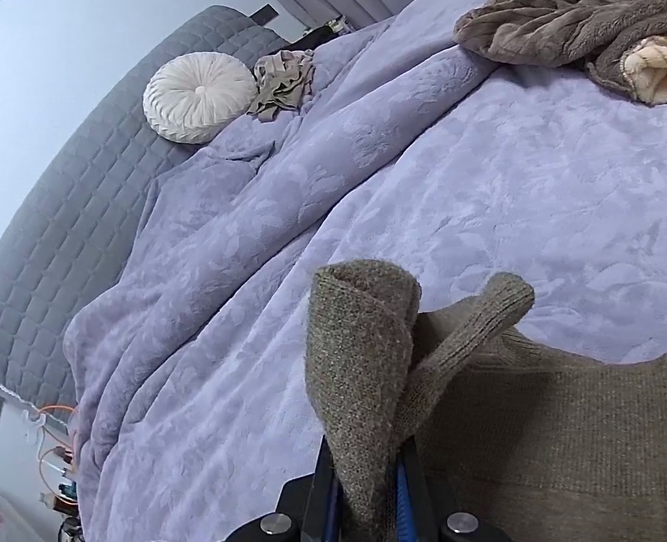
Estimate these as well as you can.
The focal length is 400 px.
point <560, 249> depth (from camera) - 0.248 metres
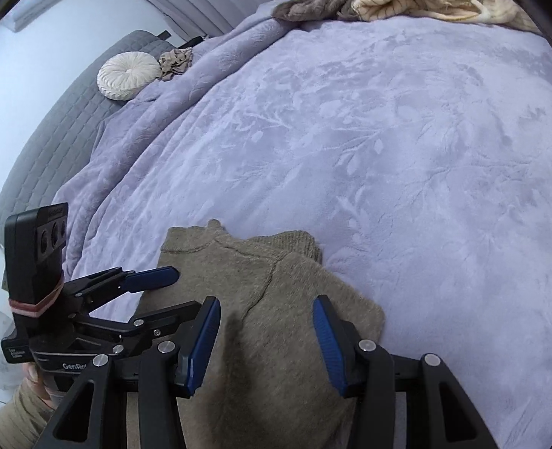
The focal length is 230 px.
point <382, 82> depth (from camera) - 0.207 metres
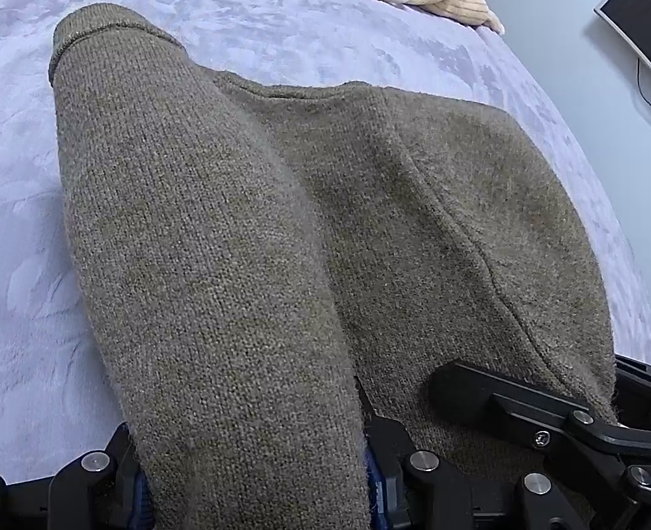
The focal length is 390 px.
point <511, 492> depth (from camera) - 0.070 metres
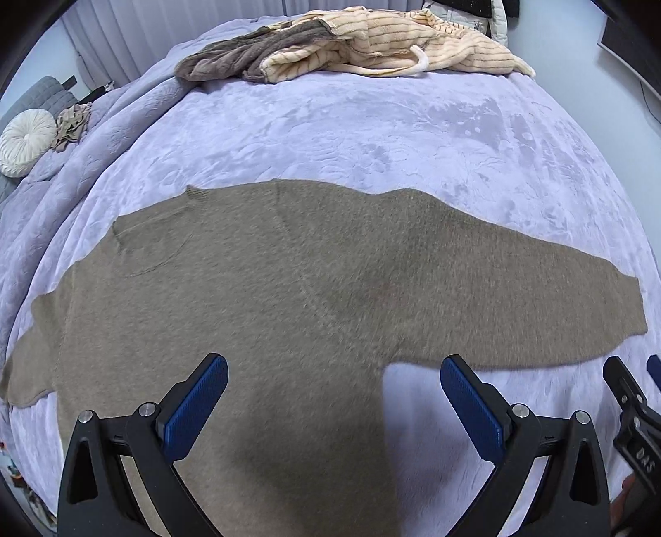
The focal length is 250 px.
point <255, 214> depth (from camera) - 0.225 metres
